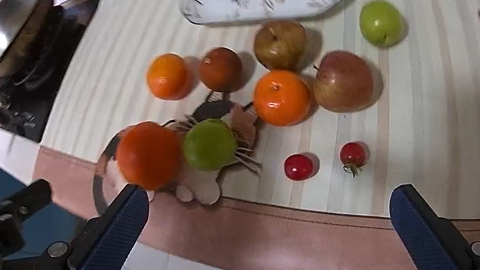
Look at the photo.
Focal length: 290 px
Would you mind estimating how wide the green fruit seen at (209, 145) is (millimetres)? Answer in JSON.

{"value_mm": 62}

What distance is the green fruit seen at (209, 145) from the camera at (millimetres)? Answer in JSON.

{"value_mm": 305}

